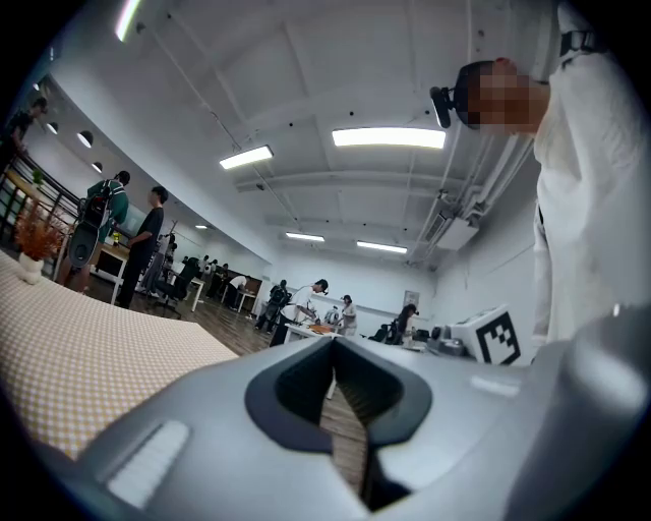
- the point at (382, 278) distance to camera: 441.4 centimetres
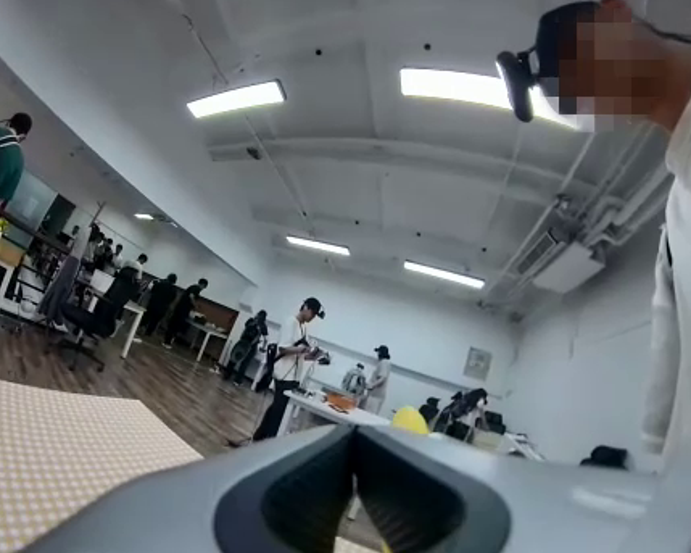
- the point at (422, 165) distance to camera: 257.7 centimetres
